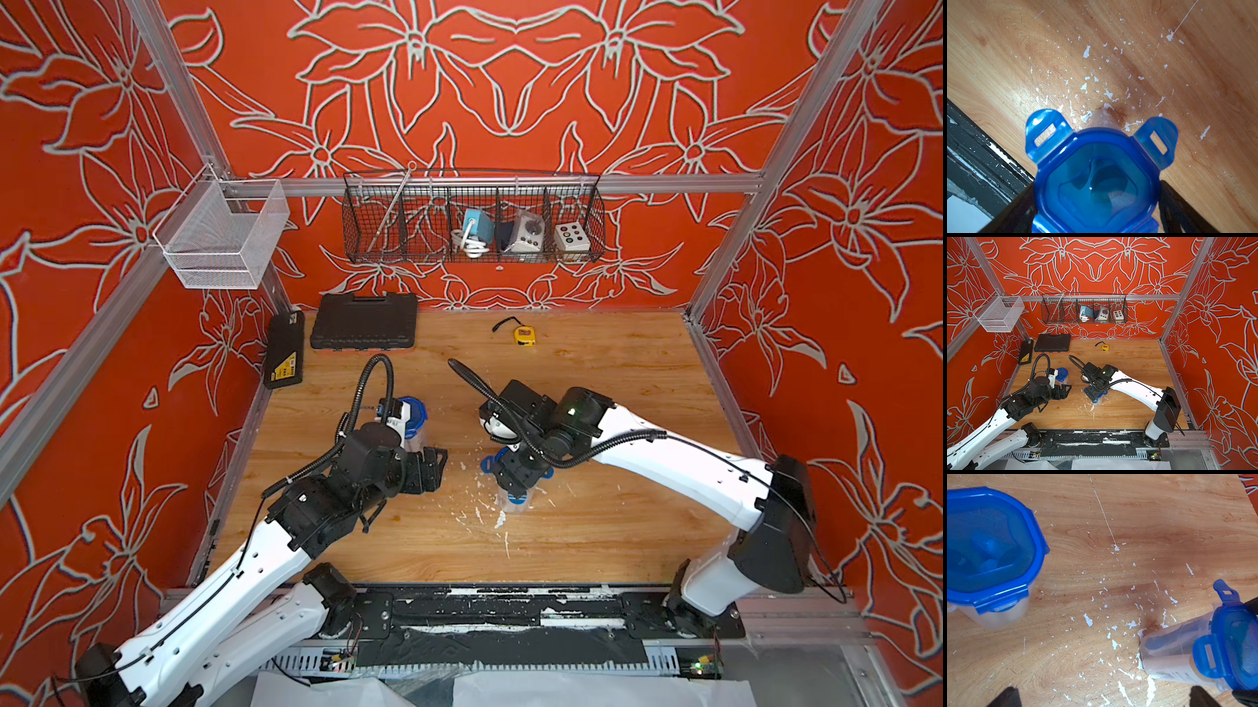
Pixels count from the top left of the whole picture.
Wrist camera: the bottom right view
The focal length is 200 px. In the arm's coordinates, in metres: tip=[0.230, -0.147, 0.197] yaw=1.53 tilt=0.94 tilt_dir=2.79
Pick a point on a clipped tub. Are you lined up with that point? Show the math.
Clipped tub: pixel (968, 547)
Spot straight below the gripper: (1050, 683)
Gap right in the picture ≈ -0.083 m
Gap up in the picture ≈ 0.083 m
Picture right, in the arm's axes = (cos(yaw), sin(yaw)) = (cos(1.53), sin(1.53)) = (0.041, 0.999)
Picture up, in the arm's axes = (-sin(yaw), cos(yaw)) = (-0.999, 0.041)
Move = gap right · picture right + gap up · picture up = -0.083 · (0.041, 0.999) + 0.083 · (-0.999, 0.041) = (-0.086, -0.080) m
Goal = tip + move = (0.230, -0.147) + (-0.086, -0.080) = (0.144, -0.227) m
Length of the move = √((-0.086)² + (-0.080)²) = 0.117 m
Lined up (within 0.02 m)? 0.117 ≥ 0.02, so no
